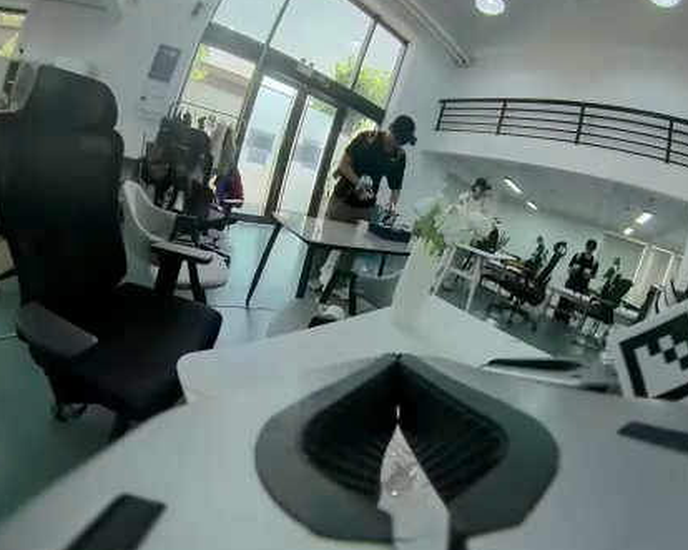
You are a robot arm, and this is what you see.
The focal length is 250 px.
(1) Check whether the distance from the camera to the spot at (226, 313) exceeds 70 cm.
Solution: yep
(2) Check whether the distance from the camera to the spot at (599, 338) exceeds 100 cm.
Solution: yep
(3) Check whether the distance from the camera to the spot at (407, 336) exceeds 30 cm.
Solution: yep
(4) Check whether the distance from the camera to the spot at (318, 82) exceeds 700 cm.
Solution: nope
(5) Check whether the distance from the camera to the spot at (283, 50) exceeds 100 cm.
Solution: yep
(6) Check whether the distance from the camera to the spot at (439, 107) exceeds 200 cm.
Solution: yep
